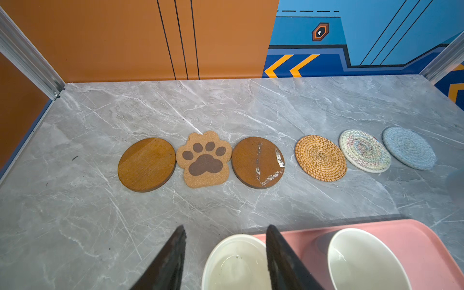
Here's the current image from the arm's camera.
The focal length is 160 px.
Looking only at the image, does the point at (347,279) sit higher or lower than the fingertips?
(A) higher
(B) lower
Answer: (B) lower
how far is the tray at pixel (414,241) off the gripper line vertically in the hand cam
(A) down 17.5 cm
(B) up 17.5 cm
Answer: (A) down 17.5 cm
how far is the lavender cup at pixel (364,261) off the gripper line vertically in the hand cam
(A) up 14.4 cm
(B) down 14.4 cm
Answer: (B) down 14.4 cm
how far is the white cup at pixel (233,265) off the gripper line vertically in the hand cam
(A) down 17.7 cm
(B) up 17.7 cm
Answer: (A) down 17.7 cm
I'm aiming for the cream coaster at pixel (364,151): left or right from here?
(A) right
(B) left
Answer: (A) right
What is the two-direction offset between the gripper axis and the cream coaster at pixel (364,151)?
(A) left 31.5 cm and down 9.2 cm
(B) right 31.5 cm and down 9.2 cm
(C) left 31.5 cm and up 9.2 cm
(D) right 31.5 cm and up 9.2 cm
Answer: (B) right 31.5 cm and down 9.2 cm
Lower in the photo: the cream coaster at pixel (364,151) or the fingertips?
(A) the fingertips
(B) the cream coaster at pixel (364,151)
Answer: (A) the fingertips
